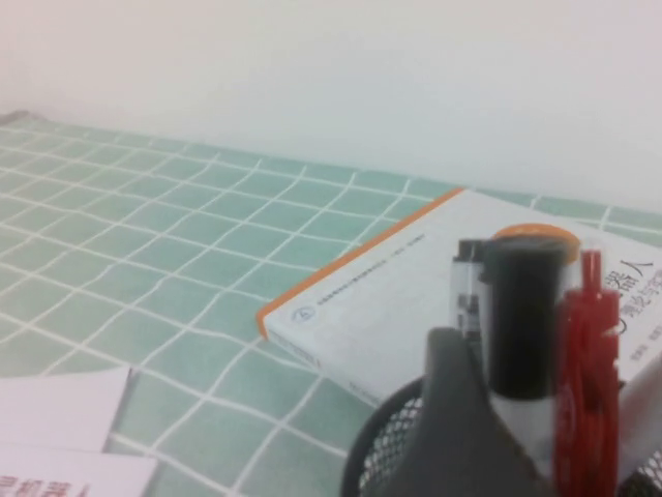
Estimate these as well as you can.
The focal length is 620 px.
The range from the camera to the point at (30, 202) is 22 inches.
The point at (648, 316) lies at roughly 13 inches from the camera.
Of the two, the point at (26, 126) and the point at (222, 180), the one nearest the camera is the point at (222, 180).
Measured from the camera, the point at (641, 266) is 15 inches away.
